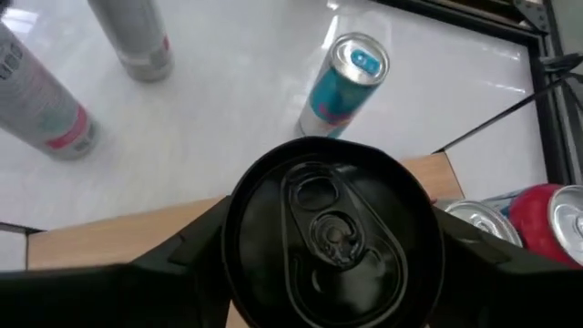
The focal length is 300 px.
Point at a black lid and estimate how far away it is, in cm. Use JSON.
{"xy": [332, 235], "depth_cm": 7.7}
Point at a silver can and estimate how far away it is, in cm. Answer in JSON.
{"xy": [478, 214], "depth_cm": 17.4}
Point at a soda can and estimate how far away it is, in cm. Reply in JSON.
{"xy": [46, 117], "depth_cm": 23.3}
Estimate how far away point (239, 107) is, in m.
0.35
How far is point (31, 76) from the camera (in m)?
0.21
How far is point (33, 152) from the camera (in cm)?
29.3
